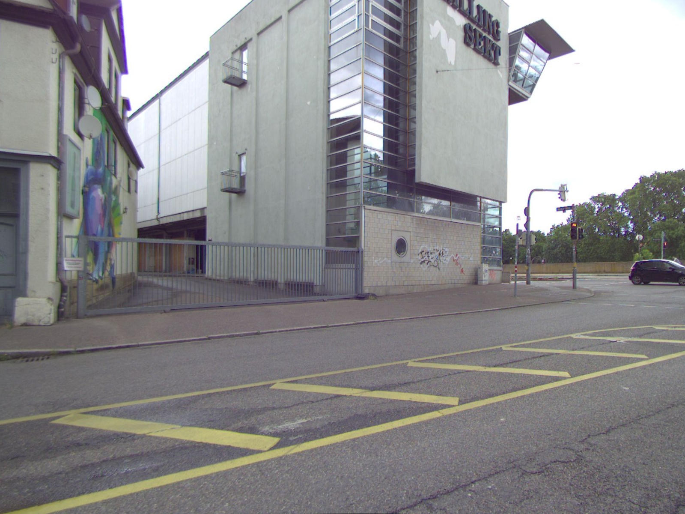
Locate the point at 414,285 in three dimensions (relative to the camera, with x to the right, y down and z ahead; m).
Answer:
(3.44, 1.29, 19.97)

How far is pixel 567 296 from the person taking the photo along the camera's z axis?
16.2 meters

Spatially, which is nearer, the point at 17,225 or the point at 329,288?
the point at 17,225

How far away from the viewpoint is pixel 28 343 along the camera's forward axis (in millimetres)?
7698

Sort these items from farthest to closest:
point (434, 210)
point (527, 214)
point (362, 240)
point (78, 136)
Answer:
point (527, 214)
point (434, 210)
point (362, 240)
point (78, 136)

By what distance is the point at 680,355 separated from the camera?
6232 mm

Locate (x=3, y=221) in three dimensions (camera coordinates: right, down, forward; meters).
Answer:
(-7.51, -0.75, 9.76)

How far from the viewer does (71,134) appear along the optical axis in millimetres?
11946

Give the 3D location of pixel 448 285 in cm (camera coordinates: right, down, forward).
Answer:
(526, 135, 2066)

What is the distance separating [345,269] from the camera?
18.0 metres

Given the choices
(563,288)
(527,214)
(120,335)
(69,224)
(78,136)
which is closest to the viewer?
(120,335)

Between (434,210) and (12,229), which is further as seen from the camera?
(434,210)

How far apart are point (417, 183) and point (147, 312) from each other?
528 inches

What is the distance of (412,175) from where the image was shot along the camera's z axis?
18.5 m

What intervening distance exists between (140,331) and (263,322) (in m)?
2.67

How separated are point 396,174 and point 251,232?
8.77 metres

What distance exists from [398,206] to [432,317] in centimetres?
914

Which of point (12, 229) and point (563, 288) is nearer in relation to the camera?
point (12, 229)

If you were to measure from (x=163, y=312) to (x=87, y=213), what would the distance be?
4.81 metres

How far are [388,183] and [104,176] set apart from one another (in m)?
11.8

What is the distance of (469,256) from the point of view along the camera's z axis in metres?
23.2

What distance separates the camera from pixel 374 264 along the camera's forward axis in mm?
18102

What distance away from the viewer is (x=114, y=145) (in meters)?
18.6
